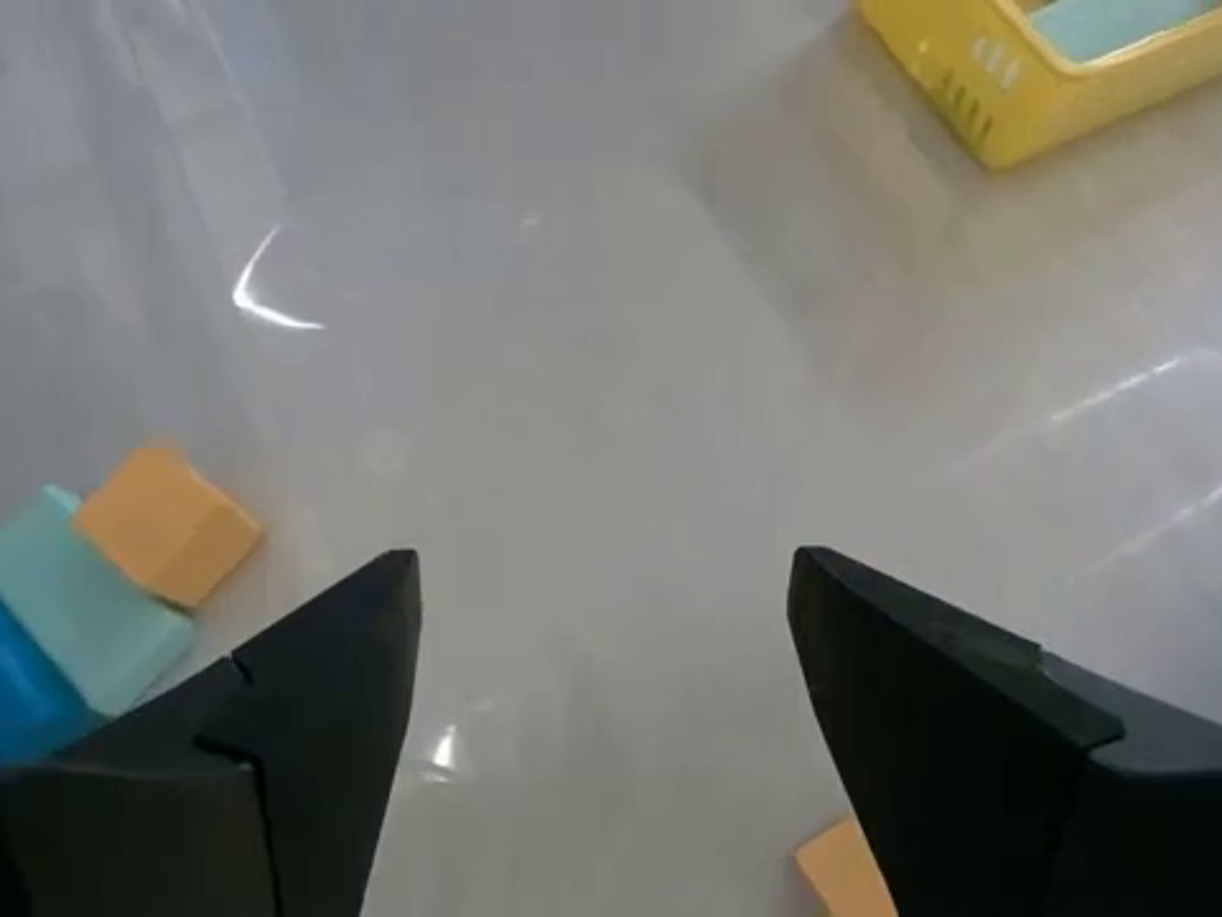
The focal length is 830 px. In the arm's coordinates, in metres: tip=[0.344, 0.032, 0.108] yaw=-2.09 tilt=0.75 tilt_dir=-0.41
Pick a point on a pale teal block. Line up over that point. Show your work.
Pale teal block: at (108, 632)
Spot straight below the gripper: (633, 686)
Offset right in the image ≈ -0.133 m
Offset up in the image ≈ 0.011 m
Image right, in the arm's axes = (cos(yaw), sin(yaw)) = (cos(-2.09), sin(-2.09)) = (-0.496, -0.868)
Image up, in the arm's axes = (-sin(yaw), cos(yaw)) = (0.868, -0.496)
Move = offset right × image right + offset up × image up = -0.133 × (-0.496, -0.868) + 0.011 × (0.868, -0.496) = (0.076, 0.110) m
Target = tip + move = (0.344, 0.032) + (0.076, 0.110) = (0.420, 0.142) m
Length of the move = √(0.076² + 0.110²) = 0.134 m
Lined up before moving (within 0.02 m)? 0.134 ≥ 0.02, so no
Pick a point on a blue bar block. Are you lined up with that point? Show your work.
Blue bar block: at (1, 709)
Spot straight below the gripper: (633, 686)
Offset right in the image ≈ -0.152 m
Offset up in the image ≈ -0.008 m
Image right, in the arm's axes = (cos(yaw), sin(yaw)) = (cos(-2.09), sin(-2.09)) = (-0.496, -0.868)
Image up, in the arm's axes = (-sin(yaw), cos(yaw)) = (0.868, -0.496)
Move = offset right × image right + offset up × image up = -0.152 × (-0.496, -0.868) + (-0.008) × (0.868, -0.496) = (0.068, 0.136) m
Target = tip + move = (0.344, 0.032) + (0.068, 0.136) = (0.412, 0.168) m
Length of the move = √(0.068² + 0.136²) = 0.152 m
Lined up (within 0.02 m)? 0.152 ≥ 0.02, so no
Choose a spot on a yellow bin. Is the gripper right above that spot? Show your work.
Yellow bin: at (1019, 100)
Spot straight below the gripper: (633, 686)
Offset right in the image ≈ 0.117 m
Offset up in the image ≈ 0.158 m
Image right, in the arm's axes = (cos(yaw), sin(yaw)) = (cos(-2.09), sin(-2.09)) = (-0.496, -0.868)
Image up, in the arm's axes = (-sin(yaw), cos(yaw)) = (0.868, -0.496)
Move = offset right × image right + offset up × image up = 0.117 × (-0.496, -0.868) + 0.158 × (0.868, -0.496) = (0.079, -0.180) m
Target = tip + move = (0.344, 0.032) + (0.079, -0.180) = (0.423, -0.148) m
Length of the move = √(0.079² + (-0.180)²) = 0.197 m
Lined up (within 0.02 m)? 0.197 ≥ 0.02, so no
